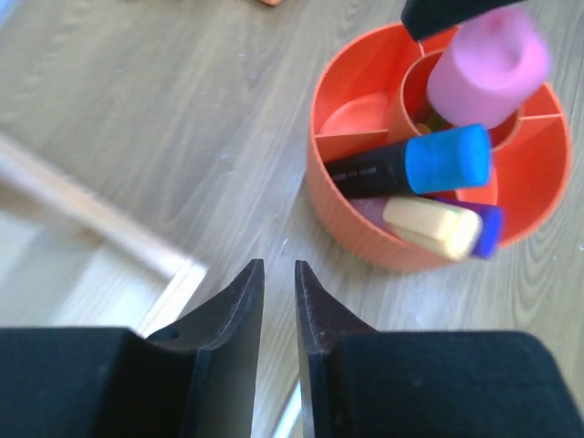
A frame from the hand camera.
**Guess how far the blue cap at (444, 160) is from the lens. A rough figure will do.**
15 cm

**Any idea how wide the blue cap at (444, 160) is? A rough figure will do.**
4 cm

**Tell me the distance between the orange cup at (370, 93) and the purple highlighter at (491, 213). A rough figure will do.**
16 cm

